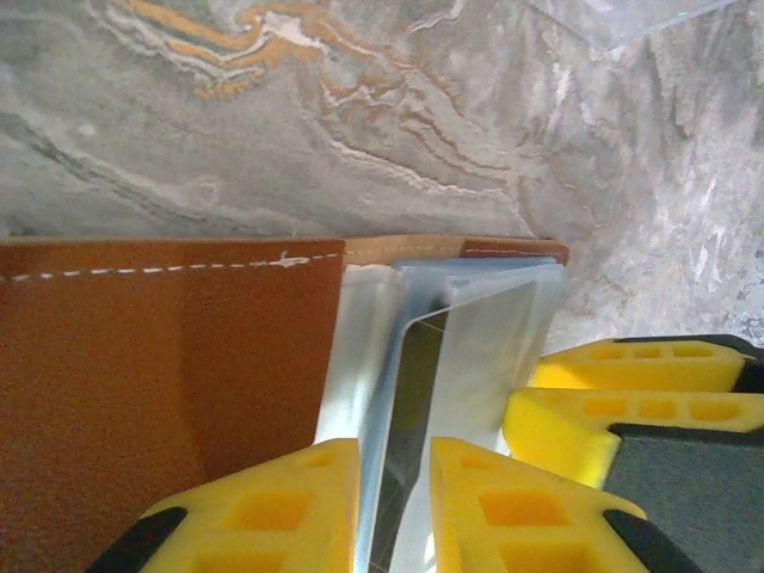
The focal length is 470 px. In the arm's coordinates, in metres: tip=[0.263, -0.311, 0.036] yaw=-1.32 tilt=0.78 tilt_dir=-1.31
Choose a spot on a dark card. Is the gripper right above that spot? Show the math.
Dark card: pixel (412, 382)
Where the gripper would land: (384, 456)
Offset right in the picture ≈ 0.007 m
Offset up in the picture ≈ 0.015 m
Picture right, in the arm's axes = (cos(yaw), sin(yaw)) = (cos(-1.32), sin(-1.32)) = (0.248, -0.969)
Picture up, in the arm's axes = (-sin(yaw), cos(yaw)) = (0.969, 0.248)
Move = offset right × picture right + offset up × picture up = 0.007 × (0.248, -0.969) + 0.015 × (0.969, 0.248) = (0.016, -0.003) m
Goal = tip + move = (0.263, -0.311) + (0.016, -0.003) = (0.279, -0.314) m
Length of the move = √(0.016² + (-0.003)²) = 0.016 m
Lined up (within 0.02 m)? 0.016 < 0.02, so yes
